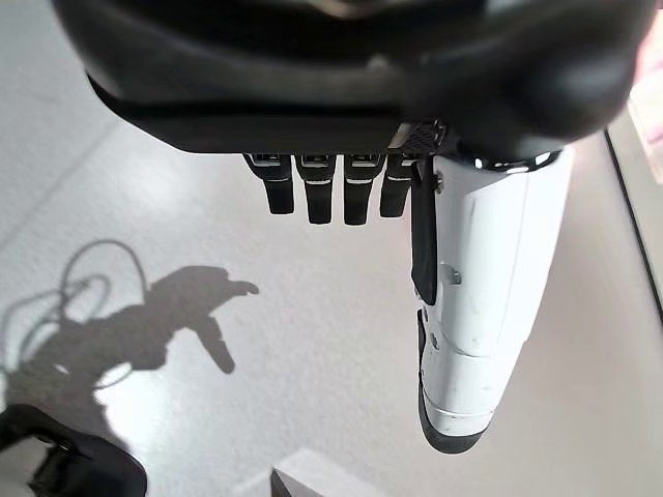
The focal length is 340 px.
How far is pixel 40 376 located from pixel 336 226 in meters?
0.490

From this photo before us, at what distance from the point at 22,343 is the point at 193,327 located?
0.185 m

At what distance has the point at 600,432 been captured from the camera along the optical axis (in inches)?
33.99

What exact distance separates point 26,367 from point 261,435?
299 mm

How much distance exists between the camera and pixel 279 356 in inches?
21.11

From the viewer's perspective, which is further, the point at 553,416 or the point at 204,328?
the point at 553,416

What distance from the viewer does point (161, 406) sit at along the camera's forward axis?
43.5 centimetres

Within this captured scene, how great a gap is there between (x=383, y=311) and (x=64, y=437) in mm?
501

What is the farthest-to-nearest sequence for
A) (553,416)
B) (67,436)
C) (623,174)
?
(623,174), (553,416), (67,436)

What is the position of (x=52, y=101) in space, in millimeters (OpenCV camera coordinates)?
(-422, -209, 485)

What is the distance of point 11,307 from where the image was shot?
0.392 m

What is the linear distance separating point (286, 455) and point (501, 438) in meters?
0.462

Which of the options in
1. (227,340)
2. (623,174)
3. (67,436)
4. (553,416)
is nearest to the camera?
(67,436)

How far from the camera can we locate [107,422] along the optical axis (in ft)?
1.320

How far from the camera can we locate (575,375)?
0.878 m

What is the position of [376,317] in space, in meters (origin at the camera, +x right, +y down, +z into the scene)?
(0.070, 0.143, 0.658)

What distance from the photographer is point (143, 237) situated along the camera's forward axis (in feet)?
1.604

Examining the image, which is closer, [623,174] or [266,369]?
[266,369]

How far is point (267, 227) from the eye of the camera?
60.2cm

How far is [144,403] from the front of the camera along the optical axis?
42.7 cm

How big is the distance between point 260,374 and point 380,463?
0.836 ft

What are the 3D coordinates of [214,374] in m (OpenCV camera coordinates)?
(-0.180, 0.186, 0.480)
